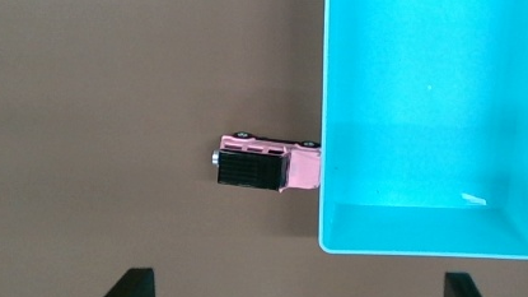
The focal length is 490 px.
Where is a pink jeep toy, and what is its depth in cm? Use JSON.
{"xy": [247, 159], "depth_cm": 54.6}
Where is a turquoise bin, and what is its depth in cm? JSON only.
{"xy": [451, 35], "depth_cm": 56.1}
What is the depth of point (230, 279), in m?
0.633
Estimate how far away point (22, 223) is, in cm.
61.9
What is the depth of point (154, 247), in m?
0.625
